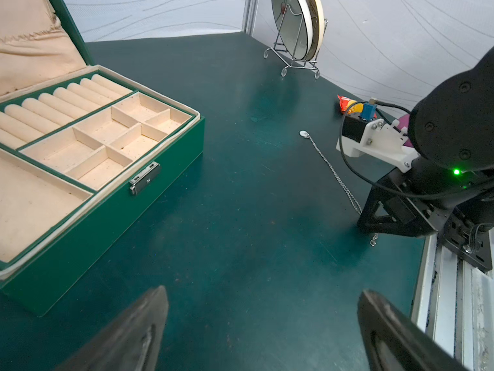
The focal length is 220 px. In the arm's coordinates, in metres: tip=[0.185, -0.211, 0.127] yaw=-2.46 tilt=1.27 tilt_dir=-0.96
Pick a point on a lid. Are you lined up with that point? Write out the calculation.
Lid: pixel (17, 50)
Spot straight below the gripper: (228, 353)
Error right in the image ≈ -0.269 m
Error up in the image ≈ 0.227 m
Image right, in the arm's axes = (cos(yaw), sin(yaw)) = (cos(-2.46), sin(-2.46)) = (-0.777, -0.630)
Image up, in the arm's axes = (-sin(yaw), cos(yaw)) = (0.630, -0.777)
Move = error right × image right + error up × image up = -0.269 × (-0.777, -0.630) + 0.227 × (0.630, -0.777) = (0.352, -0.007) m
New position = tip + move = (0.185, -0.211) + (0.352, -0.007) = (0.537, -0.218) m
Length of the move = √(0.352² + (-0.007)²) = 0.352 m
Lined up (within 0.02 m)? 0.352 ≥ 0.02, so no
